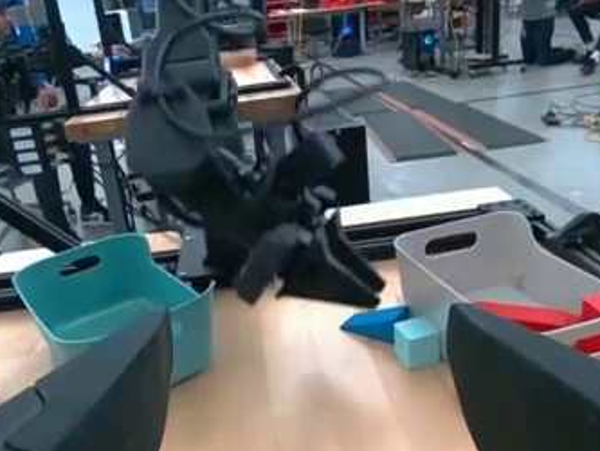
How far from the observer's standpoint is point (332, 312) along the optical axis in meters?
0.594

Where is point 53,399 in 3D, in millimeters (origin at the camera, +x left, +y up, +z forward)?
(29, -20, 67)

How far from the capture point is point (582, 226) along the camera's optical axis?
25.68 inches

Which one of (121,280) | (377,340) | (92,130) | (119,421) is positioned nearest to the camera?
(119,421)

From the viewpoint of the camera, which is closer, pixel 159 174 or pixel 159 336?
pixel 159 336

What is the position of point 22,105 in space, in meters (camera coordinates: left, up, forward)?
(0.965, 0.416, 1.967)

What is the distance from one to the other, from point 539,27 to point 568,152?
2.268m

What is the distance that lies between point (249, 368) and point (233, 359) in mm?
22

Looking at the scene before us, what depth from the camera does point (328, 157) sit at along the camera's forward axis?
0.457 m

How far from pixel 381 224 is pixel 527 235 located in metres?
0.204

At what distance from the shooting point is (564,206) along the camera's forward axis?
2.857m

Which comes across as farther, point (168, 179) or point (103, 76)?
point (103, 76)

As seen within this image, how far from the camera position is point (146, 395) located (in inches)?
3.34

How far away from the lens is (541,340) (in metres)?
0.092

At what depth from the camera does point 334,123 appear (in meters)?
2.528

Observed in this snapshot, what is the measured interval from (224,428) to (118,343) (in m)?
0.391

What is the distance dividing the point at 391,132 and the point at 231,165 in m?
3.878

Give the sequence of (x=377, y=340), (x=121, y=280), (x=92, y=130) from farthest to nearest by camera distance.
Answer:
(x=92, y=130)
(x=121, y=280)
(x=377, y=340)

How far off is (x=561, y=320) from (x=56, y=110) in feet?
6.039

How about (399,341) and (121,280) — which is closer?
(399,341)

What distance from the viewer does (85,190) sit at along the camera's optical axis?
205.6 cm

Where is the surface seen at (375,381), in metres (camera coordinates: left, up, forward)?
(-0.062, -0.129, 0.487)

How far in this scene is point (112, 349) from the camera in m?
0.083
